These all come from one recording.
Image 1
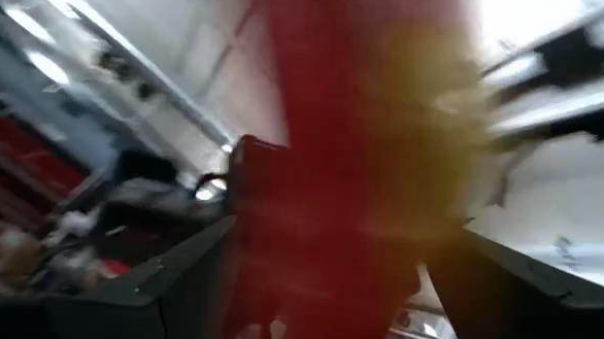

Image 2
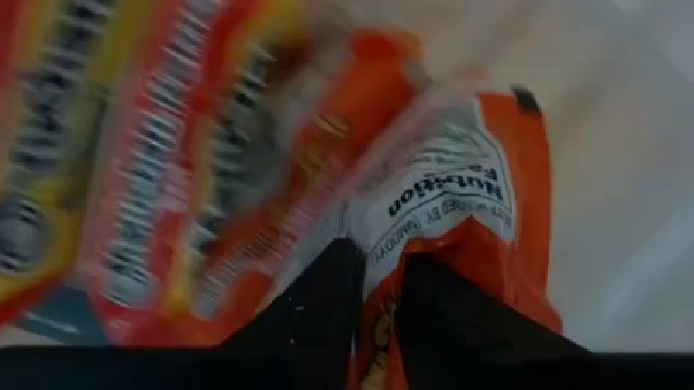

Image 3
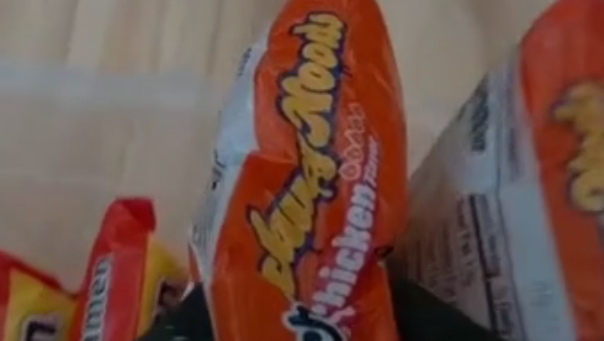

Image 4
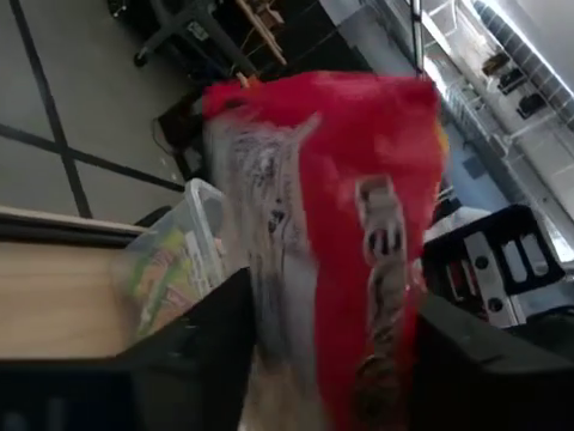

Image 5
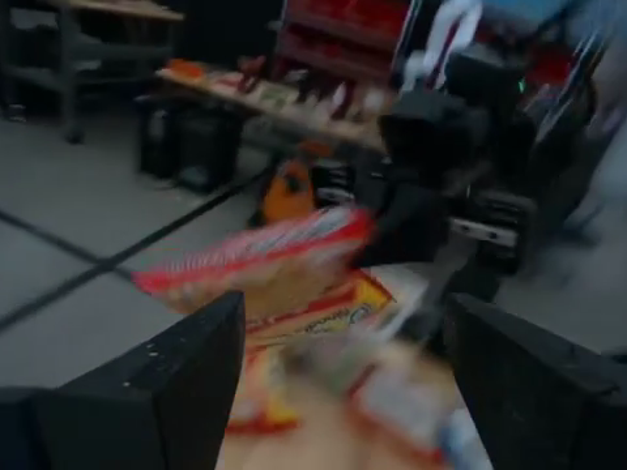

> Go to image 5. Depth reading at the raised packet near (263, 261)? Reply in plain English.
From where the picture was taken, the raised packet near (263, 261) is about 25.6 centimetres away.
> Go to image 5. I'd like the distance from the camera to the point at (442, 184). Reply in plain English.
The distance between the lens and the point at (442, 184) is 31.9 centimetres.
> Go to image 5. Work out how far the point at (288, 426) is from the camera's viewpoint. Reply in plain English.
The photo places the point at (288, 426) at a depth of 55.0 centimetres.
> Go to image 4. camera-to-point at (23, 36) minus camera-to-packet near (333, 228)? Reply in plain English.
The point at (23, 36) is farther from the camera than the packet near (333, 228) by 207.2 centimetres.
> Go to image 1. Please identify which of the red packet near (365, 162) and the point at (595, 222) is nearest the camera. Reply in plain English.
Of the point at (595, 222) and the red packet near (365, 162), the one nearer the lens is the red packet near (365, 162).
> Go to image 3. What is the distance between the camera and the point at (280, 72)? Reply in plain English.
From where the picture was taken, the point at (280, 72) is about 9.9 centimetres away.
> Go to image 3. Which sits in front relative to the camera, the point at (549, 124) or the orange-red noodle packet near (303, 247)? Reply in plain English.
Between the point at (549, 124) and the orange-red noodle packet near (303, 247), the lens is nearest to the orange-red noodle packet near (303, 247).
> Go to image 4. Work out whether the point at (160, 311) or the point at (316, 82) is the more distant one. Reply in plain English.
In terms of distance to the camera, between the point at (160, 311) and the point at (316, 82) the larger belongs to the point at (160, 311).
